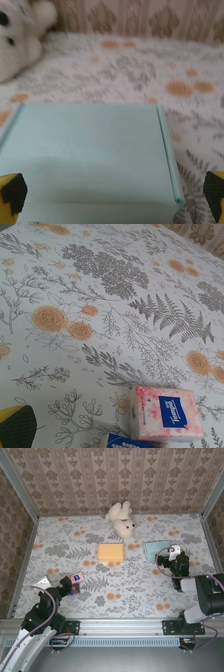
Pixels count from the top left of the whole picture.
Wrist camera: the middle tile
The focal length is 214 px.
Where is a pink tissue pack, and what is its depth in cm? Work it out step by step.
Pixel: (164, 413)
Opposite edges: (129, 414), (199, 414)
Size in the image = 199 - 129 = 70 px
True size ≈ 7.7 cm
Depth = focal length * true size / size in the image = 214 * 7.7 / 70 = 23.5 cm
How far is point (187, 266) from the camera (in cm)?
47.5
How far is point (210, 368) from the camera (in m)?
0.320
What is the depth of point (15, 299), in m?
0.261
